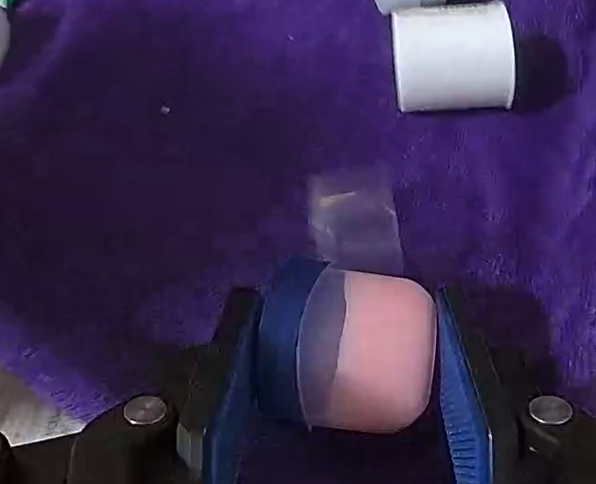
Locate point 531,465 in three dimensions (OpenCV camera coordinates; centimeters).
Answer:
(3.3, 3.4, 7.4)

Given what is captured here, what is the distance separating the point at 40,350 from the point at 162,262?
0.155 feet

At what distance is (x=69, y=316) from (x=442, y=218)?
4.36 inches

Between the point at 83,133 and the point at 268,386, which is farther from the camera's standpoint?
the point at 83,133

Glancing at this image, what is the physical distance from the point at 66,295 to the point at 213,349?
83mm

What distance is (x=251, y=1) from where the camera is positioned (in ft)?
0.621

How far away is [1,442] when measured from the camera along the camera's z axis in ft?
0.249

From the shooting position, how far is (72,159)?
180 millimetres

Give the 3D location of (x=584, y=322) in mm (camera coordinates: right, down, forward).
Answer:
(55, 17, 100)

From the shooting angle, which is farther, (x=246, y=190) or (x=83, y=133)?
(x=83, y=133)

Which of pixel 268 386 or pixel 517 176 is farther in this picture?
pixel 517 176

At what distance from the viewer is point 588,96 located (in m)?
0.136

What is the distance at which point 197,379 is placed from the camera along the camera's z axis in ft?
0.299

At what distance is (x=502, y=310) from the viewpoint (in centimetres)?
13.1

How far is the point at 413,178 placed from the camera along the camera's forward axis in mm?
151

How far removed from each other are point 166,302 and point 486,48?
0.109 metres

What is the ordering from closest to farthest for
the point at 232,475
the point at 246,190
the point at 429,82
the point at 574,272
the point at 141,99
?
the point at 232,475
the point at 574,272
the point at 429,82
the point at 246,190
the point at 141,99

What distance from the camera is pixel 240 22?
186 mm

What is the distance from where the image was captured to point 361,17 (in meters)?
0.175

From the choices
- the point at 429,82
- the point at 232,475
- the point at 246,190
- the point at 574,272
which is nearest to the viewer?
the point at 232,475

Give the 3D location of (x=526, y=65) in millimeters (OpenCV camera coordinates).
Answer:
(69, -52, 155)

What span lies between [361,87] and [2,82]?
14.9 cm
